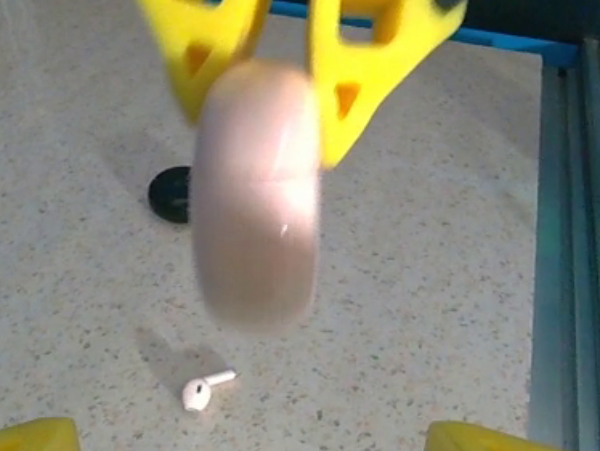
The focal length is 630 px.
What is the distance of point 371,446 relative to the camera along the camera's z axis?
0.300 metres

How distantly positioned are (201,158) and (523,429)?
0.274m

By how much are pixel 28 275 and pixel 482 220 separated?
299mm

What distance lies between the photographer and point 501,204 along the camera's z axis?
451 millimetres

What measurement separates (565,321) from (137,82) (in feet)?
1.324

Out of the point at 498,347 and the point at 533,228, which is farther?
the point at 533,228

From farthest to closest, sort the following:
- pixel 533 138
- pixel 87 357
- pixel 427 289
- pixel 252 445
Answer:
pixel 533 138 > pixel 427 289 > pixel 87 357 > pixel 252 445

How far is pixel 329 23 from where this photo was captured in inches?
4.07

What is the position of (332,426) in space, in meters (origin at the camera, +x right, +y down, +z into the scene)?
(0.016, 0.098, 0.306)

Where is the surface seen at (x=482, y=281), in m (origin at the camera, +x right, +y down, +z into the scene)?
(0.110, 0.034, 0.390)

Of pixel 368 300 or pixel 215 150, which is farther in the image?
pixel 368 300

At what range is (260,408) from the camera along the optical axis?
0.311m

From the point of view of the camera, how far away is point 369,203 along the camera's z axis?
445 millimetres

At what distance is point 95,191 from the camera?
0.437 m

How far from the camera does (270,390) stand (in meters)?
0.319

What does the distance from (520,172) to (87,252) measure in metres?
0.319

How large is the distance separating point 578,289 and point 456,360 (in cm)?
11.2

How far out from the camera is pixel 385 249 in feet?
1.340

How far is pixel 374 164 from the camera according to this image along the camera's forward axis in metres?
0.481

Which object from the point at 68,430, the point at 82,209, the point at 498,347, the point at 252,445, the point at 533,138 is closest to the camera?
the point at 68,430

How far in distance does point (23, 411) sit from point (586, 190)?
41.1 cm

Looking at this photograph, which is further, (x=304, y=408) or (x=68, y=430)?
(x=304, y=408)

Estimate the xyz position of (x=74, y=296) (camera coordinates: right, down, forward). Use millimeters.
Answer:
(-134, 42, 360)
